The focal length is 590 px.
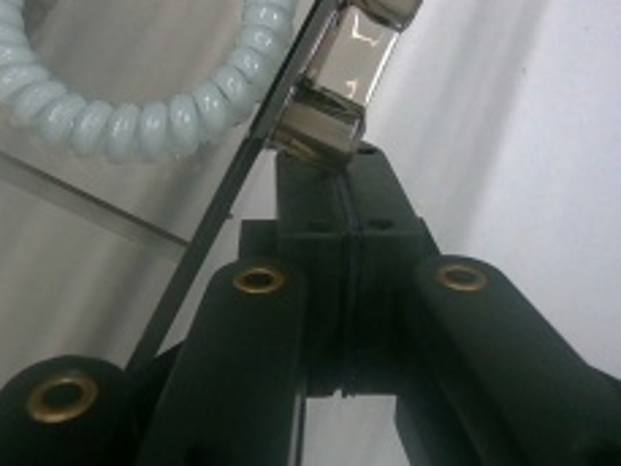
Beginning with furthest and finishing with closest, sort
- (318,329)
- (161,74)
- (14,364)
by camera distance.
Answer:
1. (161,74)
2. (14,364)
3. (318,329)

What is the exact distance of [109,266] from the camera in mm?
150

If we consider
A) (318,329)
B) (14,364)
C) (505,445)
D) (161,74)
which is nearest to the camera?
(505,445)

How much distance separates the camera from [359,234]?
0.085m

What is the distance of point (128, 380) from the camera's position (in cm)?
6.5

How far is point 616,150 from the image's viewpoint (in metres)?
0.169

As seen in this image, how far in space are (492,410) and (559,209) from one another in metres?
0.118

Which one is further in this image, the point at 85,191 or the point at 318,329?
the point at 85,191

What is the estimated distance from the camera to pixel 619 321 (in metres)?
0.157

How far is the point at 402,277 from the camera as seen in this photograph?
0.084m

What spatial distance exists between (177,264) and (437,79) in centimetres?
9.0

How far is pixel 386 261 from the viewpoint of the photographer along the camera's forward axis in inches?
3.37

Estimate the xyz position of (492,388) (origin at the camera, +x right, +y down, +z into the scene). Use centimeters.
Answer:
(1.8, 1.5, 6.0)

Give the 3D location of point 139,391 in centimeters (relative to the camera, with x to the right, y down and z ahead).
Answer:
(-1.9, 1.7, 6.4)

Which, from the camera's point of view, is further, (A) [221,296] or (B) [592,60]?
(B) [592,60]

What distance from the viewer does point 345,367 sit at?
0.289 feet

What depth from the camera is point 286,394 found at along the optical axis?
0.059 metres

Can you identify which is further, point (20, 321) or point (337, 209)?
point (20, 321)

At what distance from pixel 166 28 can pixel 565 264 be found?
0.423 ft

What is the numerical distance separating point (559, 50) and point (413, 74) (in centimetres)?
4.6

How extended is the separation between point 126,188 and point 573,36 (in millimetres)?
138

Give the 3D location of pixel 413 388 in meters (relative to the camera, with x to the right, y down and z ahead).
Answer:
(0.013, 0.020, 0.079)
